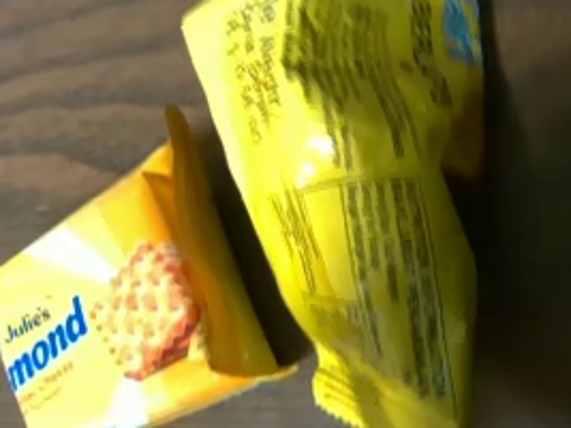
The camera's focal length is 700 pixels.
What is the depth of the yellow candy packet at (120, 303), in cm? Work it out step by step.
Physical size ≈ 5.0 cm
Opposite edges: (68, 218), (188, 411)
Apparent size = √((188 - 68)² + (411 - 218)²) = 227 px
Distance from the camera = focal length × physical size / apparent size = 700 × 5.0 / 227 = 15.4 cm
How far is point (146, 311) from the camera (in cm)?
14.1
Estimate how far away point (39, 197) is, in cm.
19.1
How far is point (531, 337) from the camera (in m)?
0.130
